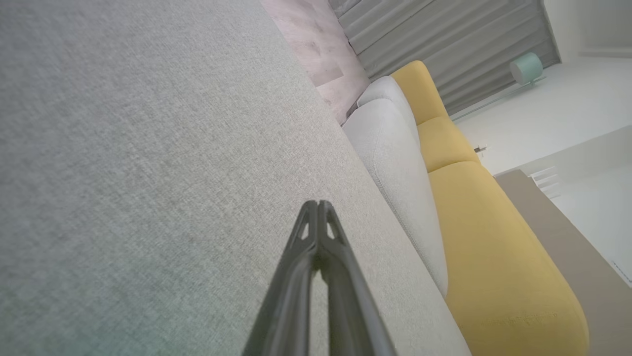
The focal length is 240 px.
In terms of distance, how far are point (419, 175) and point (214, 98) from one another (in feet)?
3.160

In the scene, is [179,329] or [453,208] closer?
[179,329]

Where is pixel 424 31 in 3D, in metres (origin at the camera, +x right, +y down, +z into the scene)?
(1.395, -2.013, 3.014)

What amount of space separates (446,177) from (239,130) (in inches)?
62.23

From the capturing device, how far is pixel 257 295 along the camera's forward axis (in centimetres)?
14.7

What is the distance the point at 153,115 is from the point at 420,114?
2.886 m

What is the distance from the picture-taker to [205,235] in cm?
13.6

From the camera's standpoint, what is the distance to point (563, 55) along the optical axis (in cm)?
263.3

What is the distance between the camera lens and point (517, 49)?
2821 mm

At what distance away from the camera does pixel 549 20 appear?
2.528m

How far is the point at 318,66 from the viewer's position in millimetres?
1669

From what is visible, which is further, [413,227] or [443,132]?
[443,132]

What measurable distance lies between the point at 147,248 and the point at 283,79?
23.9 centimetres

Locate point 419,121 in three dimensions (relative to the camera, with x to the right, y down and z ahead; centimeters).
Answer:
(115.1, -75.0, 265.0)

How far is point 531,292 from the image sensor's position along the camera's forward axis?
70.3 centimetres

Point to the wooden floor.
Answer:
(316, 44)

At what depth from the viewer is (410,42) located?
3.111 metres

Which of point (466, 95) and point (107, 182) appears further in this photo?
point (466, 95)
